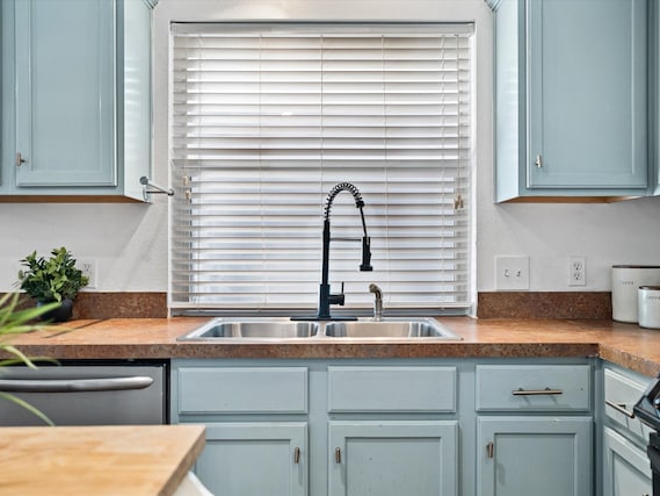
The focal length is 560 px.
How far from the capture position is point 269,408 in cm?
178

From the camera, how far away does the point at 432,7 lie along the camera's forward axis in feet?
7.99

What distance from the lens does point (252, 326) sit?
7.67 ft

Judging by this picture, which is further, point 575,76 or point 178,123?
point 178,123

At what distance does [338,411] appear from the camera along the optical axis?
1787 mm

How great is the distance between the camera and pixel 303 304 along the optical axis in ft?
7.99

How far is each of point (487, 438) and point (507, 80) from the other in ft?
4.48

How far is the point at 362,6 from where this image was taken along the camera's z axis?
244 centimetres

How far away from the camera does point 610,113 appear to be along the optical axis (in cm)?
208

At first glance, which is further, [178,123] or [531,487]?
[178,123]

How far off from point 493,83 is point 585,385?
132 cm

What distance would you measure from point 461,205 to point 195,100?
4.11 ft

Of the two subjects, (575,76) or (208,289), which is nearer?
(575,76)

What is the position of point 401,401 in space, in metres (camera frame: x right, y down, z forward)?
(0.23, 0.49, 1.78)

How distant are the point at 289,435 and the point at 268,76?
151 cm

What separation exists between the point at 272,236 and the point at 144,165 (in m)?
0.60

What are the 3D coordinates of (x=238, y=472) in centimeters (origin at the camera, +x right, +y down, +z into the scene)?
(-29, 71, 177)

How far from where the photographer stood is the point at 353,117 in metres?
2.47

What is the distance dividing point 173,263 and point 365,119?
1058 mm

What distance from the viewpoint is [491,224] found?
7.94ft

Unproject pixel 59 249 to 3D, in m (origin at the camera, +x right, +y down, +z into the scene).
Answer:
(-1.14, 0.00, 2.39)
